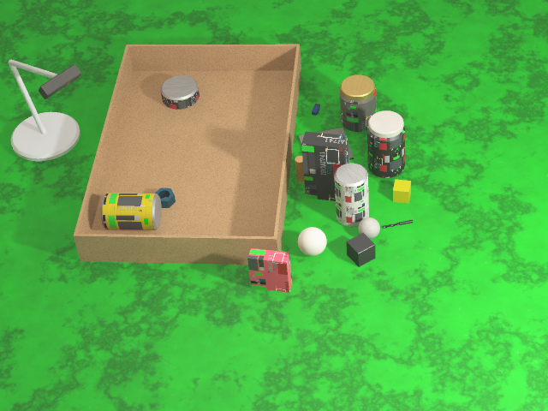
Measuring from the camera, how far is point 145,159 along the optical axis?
2.624m

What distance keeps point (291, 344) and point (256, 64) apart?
2.630 ft

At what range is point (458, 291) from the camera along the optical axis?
2.307m

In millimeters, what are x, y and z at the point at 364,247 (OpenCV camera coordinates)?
(174, 80, 2350)

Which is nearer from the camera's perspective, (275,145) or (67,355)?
(67,355)

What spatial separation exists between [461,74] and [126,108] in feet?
2.500

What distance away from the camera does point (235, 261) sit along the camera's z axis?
2.391m

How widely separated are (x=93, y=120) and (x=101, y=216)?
369mm

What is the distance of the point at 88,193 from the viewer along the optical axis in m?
2.463

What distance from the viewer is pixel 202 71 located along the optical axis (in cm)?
282.1

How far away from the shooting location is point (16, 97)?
281.0cm

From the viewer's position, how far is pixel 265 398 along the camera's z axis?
85.31 inches

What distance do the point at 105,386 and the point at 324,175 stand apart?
0.613 m

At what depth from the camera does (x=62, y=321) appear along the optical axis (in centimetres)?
232.7

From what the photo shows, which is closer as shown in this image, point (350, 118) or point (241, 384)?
point (241, 384)

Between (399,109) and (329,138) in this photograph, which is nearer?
(329,138)

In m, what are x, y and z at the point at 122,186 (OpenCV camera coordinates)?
(-0.319, -0.041, 2.572)
